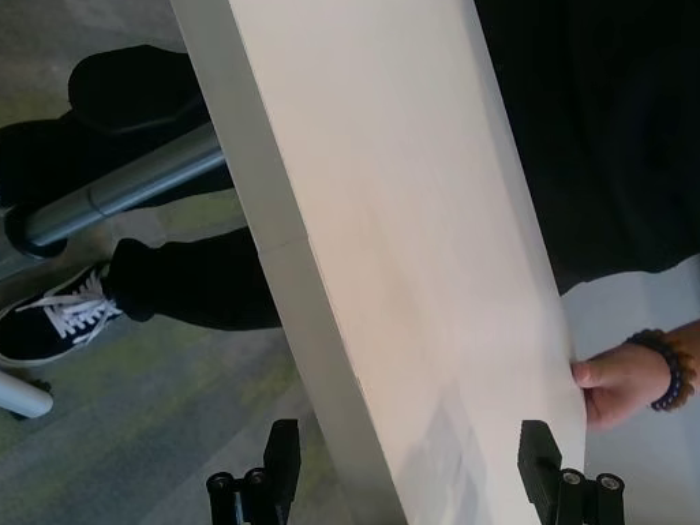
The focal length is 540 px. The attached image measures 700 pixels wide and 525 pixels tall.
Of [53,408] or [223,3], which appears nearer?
[223,3]

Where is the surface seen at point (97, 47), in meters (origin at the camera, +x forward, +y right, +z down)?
(1.135, -0.513, -0.438)

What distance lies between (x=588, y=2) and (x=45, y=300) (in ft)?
2.627

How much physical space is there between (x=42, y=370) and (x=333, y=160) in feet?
2.838

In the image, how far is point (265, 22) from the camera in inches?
5.55

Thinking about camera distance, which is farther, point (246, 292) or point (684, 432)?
point (684, 432)

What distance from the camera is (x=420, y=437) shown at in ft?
0.533

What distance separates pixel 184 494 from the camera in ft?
3.298

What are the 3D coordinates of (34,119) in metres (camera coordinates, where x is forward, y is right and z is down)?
(0.967, -0.548, -0.248)

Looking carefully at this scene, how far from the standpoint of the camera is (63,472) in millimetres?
829

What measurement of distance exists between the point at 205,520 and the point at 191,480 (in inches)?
3.24

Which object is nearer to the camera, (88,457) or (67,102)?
(88,457)

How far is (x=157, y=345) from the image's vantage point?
1056mm

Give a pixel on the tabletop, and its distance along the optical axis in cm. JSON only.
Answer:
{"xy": [400, 233], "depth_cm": 17.9}

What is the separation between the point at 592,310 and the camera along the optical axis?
4.198ft

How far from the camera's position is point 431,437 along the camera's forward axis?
6.68 inches

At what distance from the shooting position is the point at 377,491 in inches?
5.67

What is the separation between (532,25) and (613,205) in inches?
6.93
